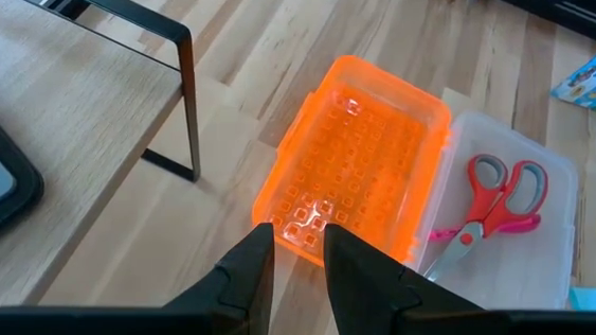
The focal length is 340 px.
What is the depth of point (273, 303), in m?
0.291
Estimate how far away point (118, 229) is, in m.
0.296
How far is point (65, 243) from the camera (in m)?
0.146
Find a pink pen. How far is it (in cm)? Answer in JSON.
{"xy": [519, 227], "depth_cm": 33.4}
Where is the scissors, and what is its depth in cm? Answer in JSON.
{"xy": [490, 213], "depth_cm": 32.7}
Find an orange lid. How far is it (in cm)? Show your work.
Position in the image: (349, 179)
Edges: (284, 137), (426, 199)
Size in the image = √((426 - 284)² + (199 - 137)²) = 155 px
Actual size ≈ 14.4 cm
Distance = focal length · actual size / size in the image = 340 · 14.4 / 155 = 31.6 cm
